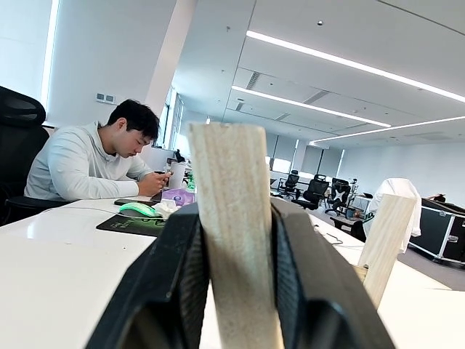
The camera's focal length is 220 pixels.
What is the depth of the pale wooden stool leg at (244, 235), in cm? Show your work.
Actual size ≈ 2.1 cm
Endpoints: (206, 239), (270, 233)
Apparent size = √((270 - 206)² + (239 - 233)²) = 64 px
Distance from the camera = focal length · actual size / apparent size = 220 · 2.1 / 64 = 7.2 cm
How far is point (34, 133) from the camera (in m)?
1.181
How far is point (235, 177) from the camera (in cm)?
7.0
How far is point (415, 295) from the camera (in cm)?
49.5
